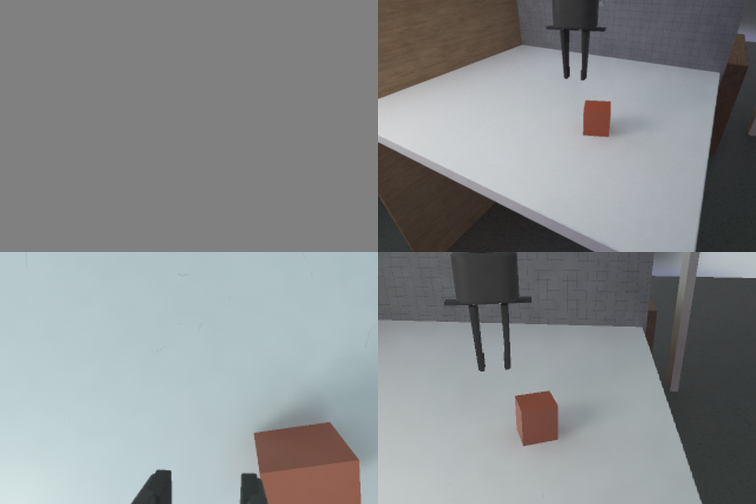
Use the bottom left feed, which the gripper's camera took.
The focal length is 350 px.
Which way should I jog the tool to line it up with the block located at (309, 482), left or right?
The answer is right.
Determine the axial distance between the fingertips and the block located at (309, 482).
4.3 cm from the fingertips.
